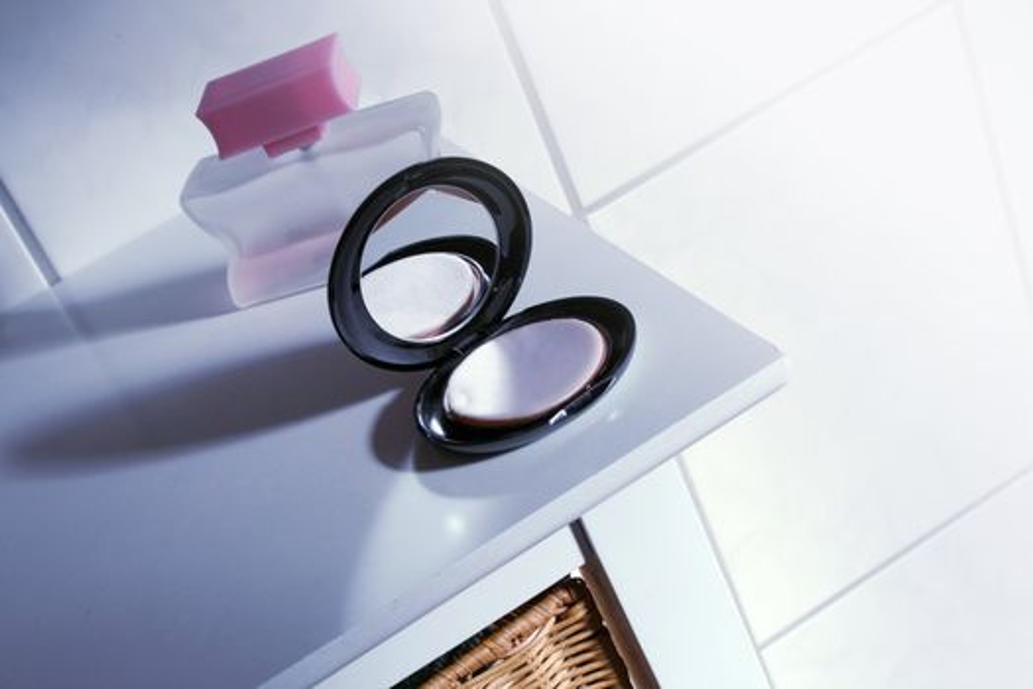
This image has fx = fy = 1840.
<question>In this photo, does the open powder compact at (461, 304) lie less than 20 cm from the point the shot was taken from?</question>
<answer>No</answer>
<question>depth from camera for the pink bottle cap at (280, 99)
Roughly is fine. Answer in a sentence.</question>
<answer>The camera sees the pink bottle cap at (280, 99) at a depth of 61 cm.</answer>
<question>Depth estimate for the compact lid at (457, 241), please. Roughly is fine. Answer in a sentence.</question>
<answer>In this image, the depth of the compact lid at (457, 241) is roughly 59 cm.</answer>
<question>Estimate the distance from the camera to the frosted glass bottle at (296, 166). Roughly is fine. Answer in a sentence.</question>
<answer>By my estimate, the frosted glass bottle at (296, 166) is 64 cm from the camera.</answer>
